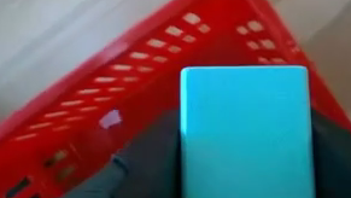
Quick one: the red bin at pixel <175, 57> nearer the lens than the teal cube at pixel <245, 130>?

no

I need to know: is the spot at pixel <19, 44> nearer the camera than the spot at pixel <192, 84> is?

no

Is it the spot at pixel <328, 20> or the spot at pixel <205, 120> that's closer to the camera?

the spot at pixel <205, 120>

Does the gap between the lens and the spot at pixel <110, 171> exceed 50 mm?

yes

